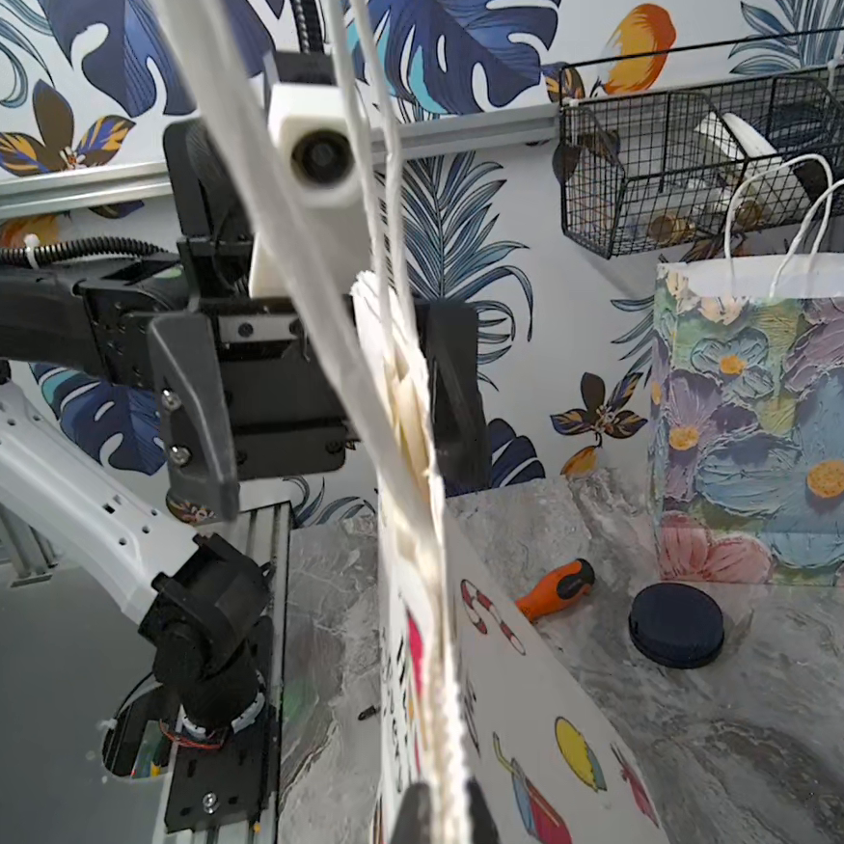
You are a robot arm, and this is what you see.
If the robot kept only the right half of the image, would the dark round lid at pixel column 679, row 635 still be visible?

yes

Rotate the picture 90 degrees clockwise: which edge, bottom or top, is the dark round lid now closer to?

bottom

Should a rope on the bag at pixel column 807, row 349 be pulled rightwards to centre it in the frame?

no

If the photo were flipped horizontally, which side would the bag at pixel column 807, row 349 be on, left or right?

left

